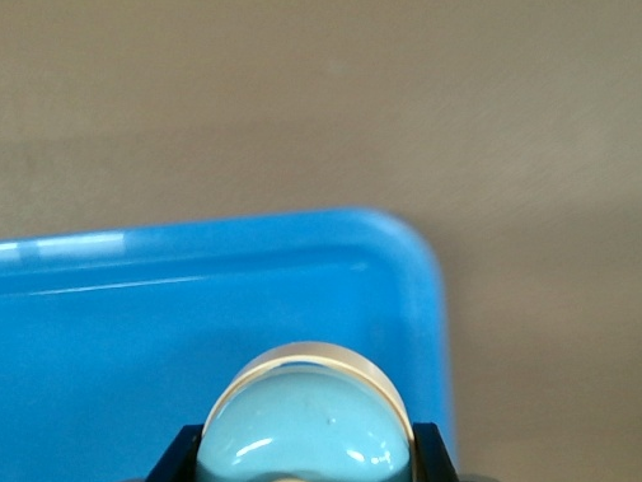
Estimate the distance from the camera to the bell at 307,459. In cm, please. A rough figure will do.
Answer:
11
The point at 337,165 — depth? In cm, please. A rough figure will do.
Answer:
22
What's the camera depth reading for the point at 218,111? In cm, please. A rough figure will do.
Answer:
22
Identify the one closer to the camera: the point at 174,256 or the point at 455,215.
Answer:
point at 174,256
